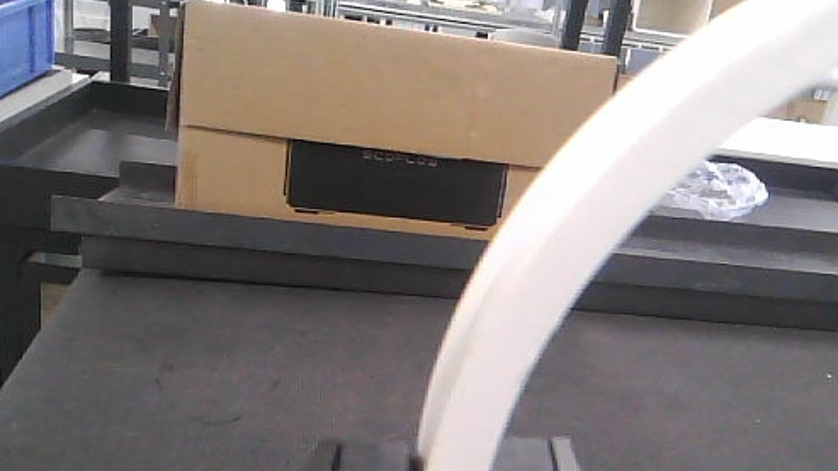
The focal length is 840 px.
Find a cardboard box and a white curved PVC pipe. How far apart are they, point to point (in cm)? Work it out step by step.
Cardboard box: pixel (317, 119), depth ≈ 87.0 cm
White curved PVC pipe: pixel (781, 39), depth ≈ 8.4 cm
Difference in the image plane ≈ 19.1 cm
Depth difference = 87.0 − 8.4 = 78.6 cm
Total distance = √(difference in the image plane² + depth difference²) = √(19.1² + 78.6²) = 80.9 cm
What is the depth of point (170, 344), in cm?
77.5
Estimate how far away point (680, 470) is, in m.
0.707
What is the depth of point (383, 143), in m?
0.887
